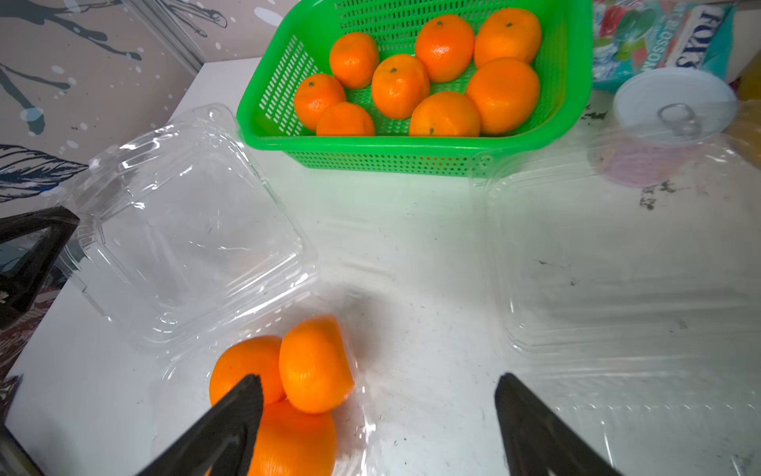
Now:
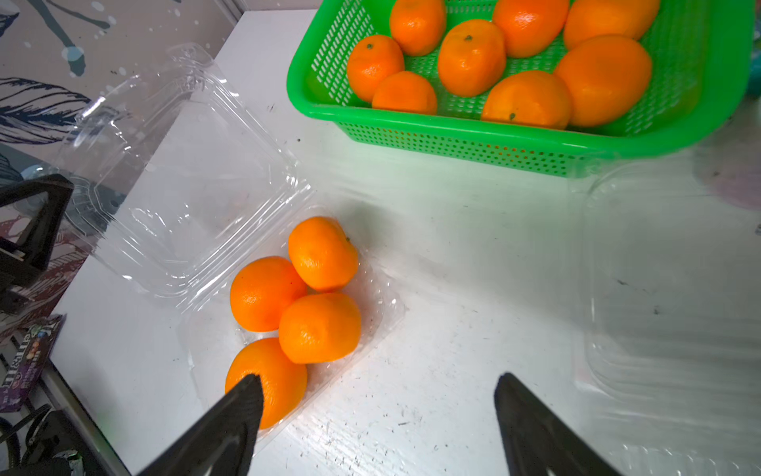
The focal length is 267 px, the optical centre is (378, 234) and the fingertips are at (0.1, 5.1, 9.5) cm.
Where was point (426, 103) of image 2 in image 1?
[362, 127]
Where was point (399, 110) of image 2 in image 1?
[339, 135]
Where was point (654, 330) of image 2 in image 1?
[570, 299]
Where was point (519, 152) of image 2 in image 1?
[441, 160]
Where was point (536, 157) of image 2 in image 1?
[456, 162]
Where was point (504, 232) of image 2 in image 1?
[441, 232]
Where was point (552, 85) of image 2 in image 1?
[459, 102]
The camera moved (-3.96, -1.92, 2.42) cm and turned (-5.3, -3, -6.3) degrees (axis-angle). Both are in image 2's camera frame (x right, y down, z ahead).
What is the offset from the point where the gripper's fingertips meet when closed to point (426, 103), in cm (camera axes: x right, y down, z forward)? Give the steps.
Match in image 1: (362, 127)
Lens distortion: small
With the camera's turn undone = (362, 127) rotated by (5.3, 3, 6.3) degrees = (389, 97)
Parallax in x = 389 - 426 = -37 px
Pixels from centre = 389 - 378 = 11 px
Depth = (focal length * move right - pixels from centre * move ahead) / parallax = (267 * (-3.96) - 11 * 2.42) / (-37) = (-1057.32 - 26.62) / (-37) = -1083.94 / (-37) = 29.3 cm
Right of the camera ~ 5.3 cm
Down from the camera ~ -13.5 cm
Offset = (right, down, depth) - fingertips = (5.3, -13.5, 29.3) - (0.1, 5.1, 9.5) = (5.2, -18.6, 19.8) cm
Between the fingers? no
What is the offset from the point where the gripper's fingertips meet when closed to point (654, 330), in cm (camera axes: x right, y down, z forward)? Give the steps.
Match in image 1: (570, 299)
Lens distortion: small
With the camera's turn undone = (570, 299) rotated by (5.3, 3, 6.3) degrees = (580, 297)
Parallax in x = 580 - 654 = -74 px
Pixels from centre = 580 - 378 = 202 px
Depth = (focal length * move right - pixels from centre * move ahead) / parallax = (267 * (-3.96) - 202 * 2.42) / (-74) = (-1057.32 - 488.84) / (-74) = -1546.16 / (-74) = 20.9 cm
Right of the camera ~ 21.7 cm
Down from the camera ~ 7.0 cm
Offset = (right, down, depth) - fingertips = (21.7, 7.0, 20.9) - (0.1, 5.1, 9.5) = (21.6, 1.9, 11.4) cm
Between the fingers? no
